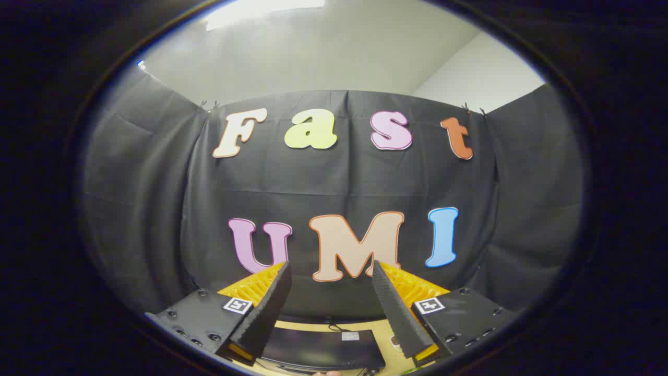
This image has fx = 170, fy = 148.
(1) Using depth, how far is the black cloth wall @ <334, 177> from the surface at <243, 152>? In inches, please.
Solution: 17.7 in
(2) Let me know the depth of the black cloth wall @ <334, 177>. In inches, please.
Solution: 25.6 in
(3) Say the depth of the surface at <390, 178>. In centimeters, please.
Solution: 65.1 cm
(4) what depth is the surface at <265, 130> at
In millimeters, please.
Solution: 705 mm
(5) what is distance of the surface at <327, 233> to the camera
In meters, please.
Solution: 0.612 m
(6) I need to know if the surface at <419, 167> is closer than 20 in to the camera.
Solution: No
